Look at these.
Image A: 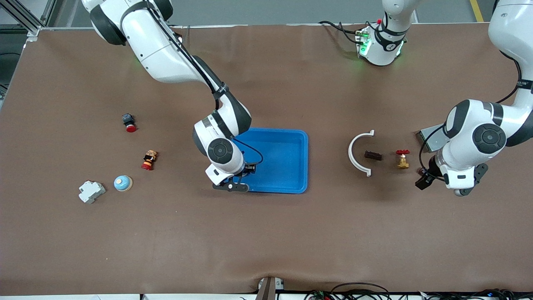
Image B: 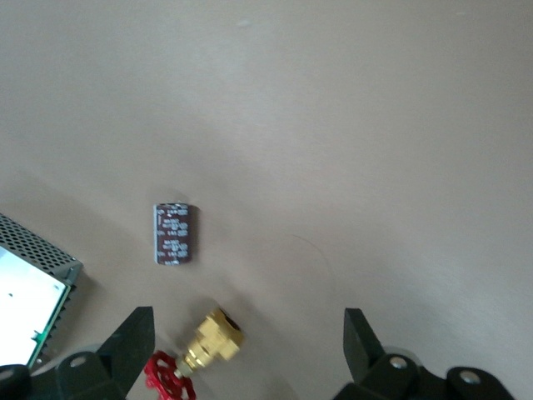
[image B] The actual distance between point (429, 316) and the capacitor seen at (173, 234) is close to 21.5 cm.
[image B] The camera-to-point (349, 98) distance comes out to 25.4 cm.
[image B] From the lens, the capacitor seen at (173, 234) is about 24.9 cm away.
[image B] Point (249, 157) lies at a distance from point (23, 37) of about 22.0 cm.
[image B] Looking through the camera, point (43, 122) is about 27.7 cm away.
